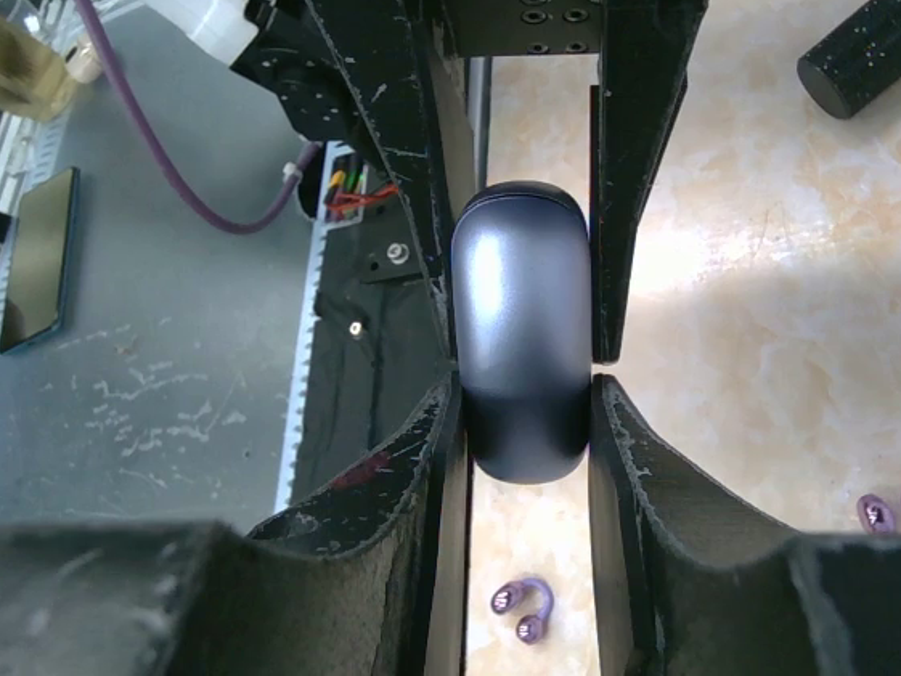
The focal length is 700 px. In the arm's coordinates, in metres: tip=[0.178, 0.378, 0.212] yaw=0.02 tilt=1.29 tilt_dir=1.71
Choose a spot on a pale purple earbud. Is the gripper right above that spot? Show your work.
Pale purple earbud: pixel (530, 627)
Going straight down, the gripper lands at: (534, 391)
Offset right in the picture ≈ -0.088 m
Offset up in the picture ≈ -0.056 m
Picture right, in the arm's axes = (cos(yaw), sin(yaw)) = (cos(0.02), sin(0.02)) = (1.000, 0.020)
Picture up, in the arm's axes = (-sin(yaw), cos(yaw)) = (-0.020, 1.000)
Move = offset right × picture right + offset up × picture up = -0.088 × (1.000, 0.020) + (-0.056) × (-0.020, 1.000) = (-0.087, -0.058) m
Target = tip + move = (0.178, 0.378) + (-0.087, -0.058) = (0.091, 0.320) m
Length of the move = √((-0.087)² + (-0.058)²) = 0.105 m
Lined up (within 0.02 m)? 0.105 ≥ 0.02, so no
